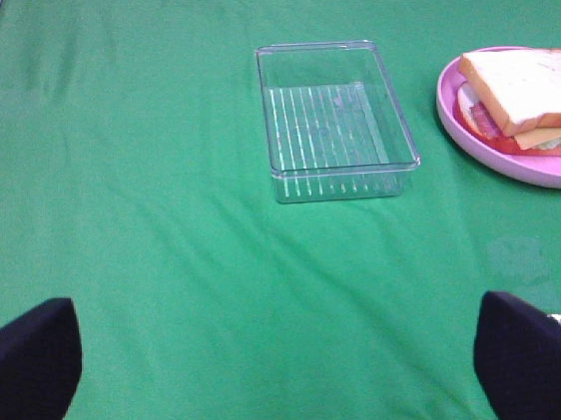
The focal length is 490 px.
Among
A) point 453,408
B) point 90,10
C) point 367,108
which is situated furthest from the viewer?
point 90,10

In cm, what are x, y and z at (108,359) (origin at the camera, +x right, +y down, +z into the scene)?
(-12.6, 10.9, 36.5)

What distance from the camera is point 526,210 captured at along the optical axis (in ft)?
1.519

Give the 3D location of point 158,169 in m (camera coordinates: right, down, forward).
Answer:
(-0.120, -0.040, 0.483)

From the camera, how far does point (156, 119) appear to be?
527mm

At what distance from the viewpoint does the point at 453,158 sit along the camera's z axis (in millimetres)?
504

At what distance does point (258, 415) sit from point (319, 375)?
5.2 centimetres

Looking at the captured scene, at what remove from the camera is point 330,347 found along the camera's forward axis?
1.231 feet

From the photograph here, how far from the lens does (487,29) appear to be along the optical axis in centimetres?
65.4

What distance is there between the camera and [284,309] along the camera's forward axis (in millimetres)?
393

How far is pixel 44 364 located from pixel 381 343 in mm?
310

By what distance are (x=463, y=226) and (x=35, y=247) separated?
0.376 m

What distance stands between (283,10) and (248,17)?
52 mm

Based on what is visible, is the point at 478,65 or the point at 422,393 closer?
the point at 422,393

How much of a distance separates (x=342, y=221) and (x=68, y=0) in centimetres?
50.4

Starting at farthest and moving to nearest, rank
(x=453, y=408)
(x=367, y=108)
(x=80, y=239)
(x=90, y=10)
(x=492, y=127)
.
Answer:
1. (x=90, y=10)
2. (x=367, y=108)
3. (x=492, y=127)
4. (x=80, y=239)
5. (x=453, y=408)

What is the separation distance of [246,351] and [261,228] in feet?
0.371

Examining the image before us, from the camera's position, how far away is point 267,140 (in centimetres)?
50.8

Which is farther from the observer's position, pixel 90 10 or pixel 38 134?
pixel 90 10

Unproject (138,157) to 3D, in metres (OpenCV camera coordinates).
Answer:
(-0.142, -0.053, 0.492)

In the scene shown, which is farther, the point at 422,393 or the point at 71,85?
the point at 71,85

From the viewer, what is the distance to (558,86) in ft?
1.604

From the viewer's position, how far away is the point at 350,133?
523mm
